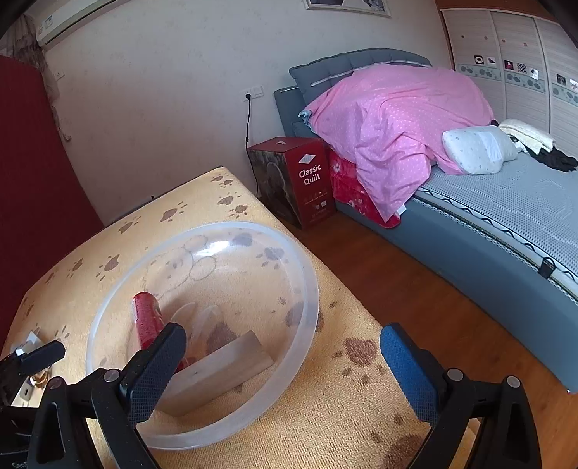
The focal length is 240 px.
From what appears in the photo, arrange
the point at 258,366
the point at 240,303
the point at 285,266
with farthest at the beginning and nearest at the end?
the point at 285,266
the point at 240,303
the point at 258,366

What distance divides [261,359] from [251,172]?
1718 mm

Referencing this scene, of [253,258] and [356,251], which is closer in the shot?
[253,258]

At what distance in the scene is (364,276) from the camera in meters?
1.080

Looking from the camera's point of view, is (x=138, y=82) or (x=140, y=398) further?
(x=138, y=82)

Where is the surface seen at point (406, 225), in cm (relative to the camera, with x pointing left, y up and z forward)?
(-55.3, 5.3, 103.5)

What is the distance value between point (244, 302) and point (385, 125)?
1009 millimetres

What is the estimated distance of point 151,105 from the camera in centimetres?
124.8

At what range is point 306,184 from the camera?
1379 mm

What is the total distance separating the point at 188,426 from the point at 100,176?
1775 millimetres

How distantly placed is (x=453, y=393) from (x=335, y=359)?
0.331 feet

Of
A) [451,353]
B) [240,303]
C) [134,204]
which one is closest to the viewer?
[240,303]

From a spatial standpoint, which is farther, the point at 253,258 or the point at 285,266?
the point at 253,258

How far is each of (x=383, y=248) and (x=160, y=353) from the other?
1.253m

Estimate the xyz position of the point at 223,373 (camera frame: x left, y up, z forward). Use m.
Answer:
(0.041, -0.086, 0.127)

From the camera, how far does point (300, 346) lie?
125 millimetres

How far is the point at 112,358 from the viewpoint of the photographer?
0.171m

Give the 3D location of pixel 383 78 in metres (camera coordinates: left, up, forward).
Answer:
(-0.555, 0.935, 1.109)

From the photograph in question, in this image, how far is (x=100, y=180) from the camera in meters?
1.264

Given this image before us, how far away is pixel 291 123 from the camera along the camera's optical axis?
1643 mm

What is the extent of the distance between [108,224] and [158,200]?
1.361 m

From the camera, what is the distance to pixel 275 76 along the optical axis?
152.4cm

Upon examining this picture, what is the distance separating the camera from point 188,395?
0.385 feet
